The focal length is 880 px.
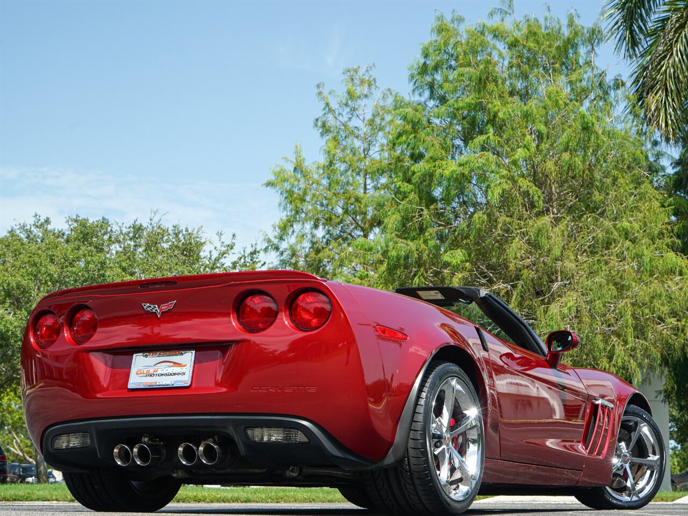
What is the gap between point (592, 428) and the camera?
5.54 m

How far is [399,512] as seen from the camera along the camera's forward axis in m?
3.89

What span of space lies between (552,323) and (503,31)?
845 cm

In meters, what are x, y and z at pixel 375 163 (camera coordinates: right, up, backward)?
(1.02, 3.05, -28.50)

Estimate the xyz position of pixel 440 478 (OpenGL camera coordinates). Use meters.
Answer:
(0.43, -0.98, -3.92)

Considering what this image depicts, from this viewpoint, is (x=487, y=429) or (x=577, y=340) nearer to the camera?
(x=487, y=429)

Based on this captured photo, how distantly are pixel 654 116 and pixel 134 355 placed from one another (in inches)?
594

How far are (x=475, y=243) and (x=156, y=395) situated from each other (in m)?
16.4

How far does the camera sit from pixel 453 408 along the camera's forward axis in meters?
4.13

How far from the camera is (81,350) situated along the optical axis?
3.91 meters

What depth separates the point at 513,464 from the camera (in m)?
4.56

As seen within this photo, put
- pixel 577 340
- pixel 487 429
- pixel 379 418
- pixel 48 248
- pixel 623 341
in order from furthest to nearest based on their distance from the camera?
pixel 48 248 → pixel 623 341 → pixel 577 340 → pixel 487 429 → pixel 379 418

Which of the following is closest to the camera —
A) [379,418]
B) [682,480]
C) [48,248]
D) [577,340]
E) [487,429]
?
[379,418]

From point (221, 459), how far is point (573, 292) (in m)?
15.1

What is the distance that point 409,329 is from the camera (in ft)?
12.7

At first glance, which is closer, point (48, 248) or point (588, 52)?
point (588, 52)

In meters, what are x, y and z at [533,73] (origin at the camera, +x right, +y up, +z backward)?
(4.56, 4.44, -21.22)

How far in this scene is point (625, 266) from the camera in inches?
715

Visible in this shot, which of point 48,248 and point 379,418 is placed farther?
point 48,248

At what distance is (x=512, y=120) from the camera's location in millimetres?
19766

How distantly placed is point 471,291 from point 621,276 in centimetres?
1415

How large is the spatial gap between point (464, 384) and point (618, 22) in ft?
52.9

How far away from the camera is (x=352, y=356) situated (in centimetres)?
352
